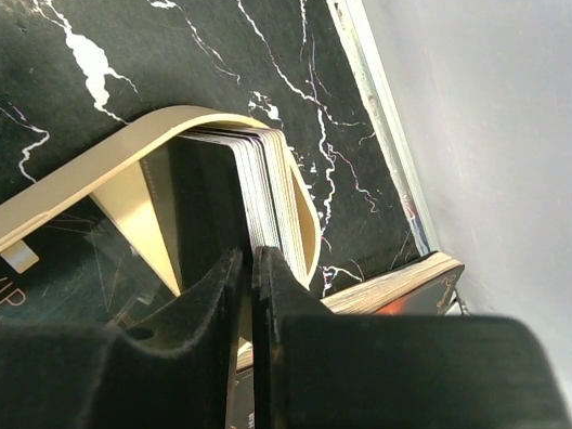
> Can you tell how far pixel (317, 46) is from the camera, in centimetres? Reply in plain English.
The z-distance from the camera to pixel (317, 46) is 21.2 cm.
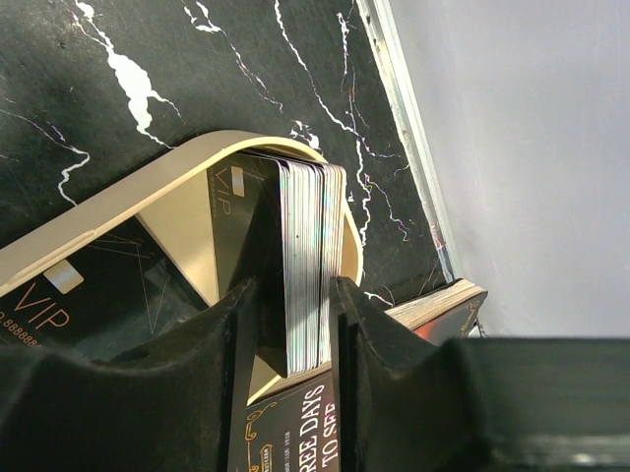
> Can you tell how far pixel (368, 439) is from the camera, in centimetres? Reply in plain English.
The z-distance from the camera to pixel (368, 439) is 6.7 cm.
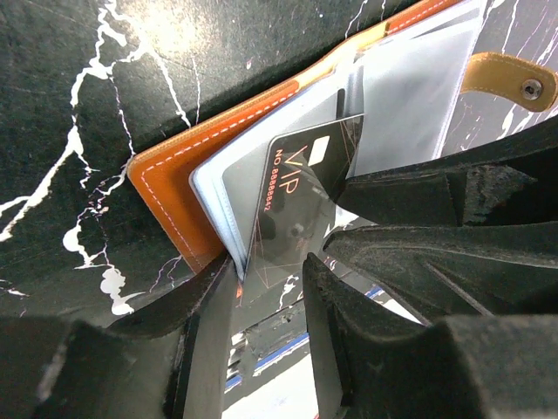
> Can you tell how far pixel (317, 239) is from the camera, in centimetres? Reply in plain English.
The z-distance from the camera to pixel (317, 239) is 17.2 cm.
